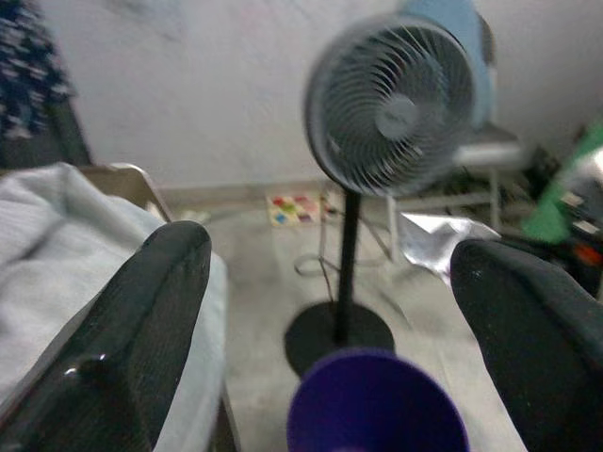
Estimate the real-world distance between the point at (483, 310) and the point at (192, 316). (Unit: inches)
approx. 2.7 inches
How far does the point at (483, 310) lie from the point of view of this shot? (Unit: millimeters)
approx. 88 millimeters
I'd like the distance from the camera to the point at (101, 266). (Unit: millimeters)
approx. 231 millimeters
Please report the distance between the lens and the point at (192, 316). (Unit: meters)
approx. 0.092 meters
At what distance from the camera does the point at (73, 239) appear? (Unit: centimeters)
approx. 23.8 centimeters
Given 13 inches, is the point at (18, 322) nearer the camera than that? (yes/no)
yes
